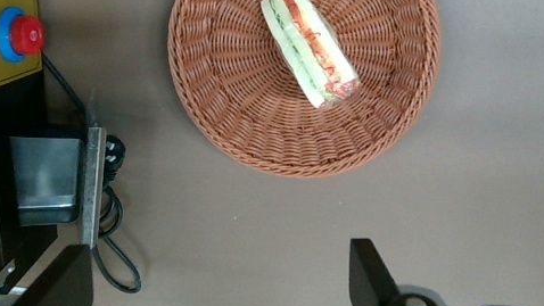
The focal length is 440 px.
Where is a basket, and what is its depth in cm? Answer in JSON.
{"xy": [219, 73], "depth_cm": 53.0}
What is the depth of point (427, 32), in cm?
47.2
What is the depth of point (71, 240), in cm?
60.3
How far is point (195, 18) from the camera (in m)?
0.49
